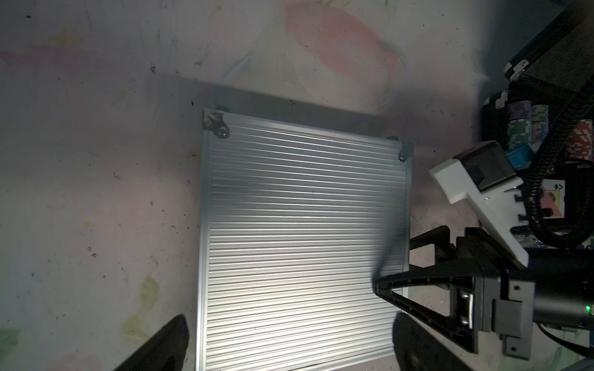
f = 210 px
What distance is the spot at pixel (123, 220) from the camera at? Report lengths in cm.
Approx. 18.8 cm.
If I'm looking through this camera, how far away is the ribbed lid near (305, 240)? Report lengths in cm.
Approx. 18.8 cm.
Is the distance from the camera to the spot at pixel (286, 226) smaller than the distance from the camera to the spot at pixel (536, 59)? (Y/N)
Y.
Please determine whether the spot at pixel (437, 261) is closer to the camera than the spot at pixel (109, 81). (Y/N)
N.
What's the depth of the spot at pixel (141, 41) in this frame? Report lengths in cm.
Approx. 19.1 cm.
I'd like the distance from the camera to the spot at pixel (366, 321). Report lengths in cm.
Approx. 20.5 cm.
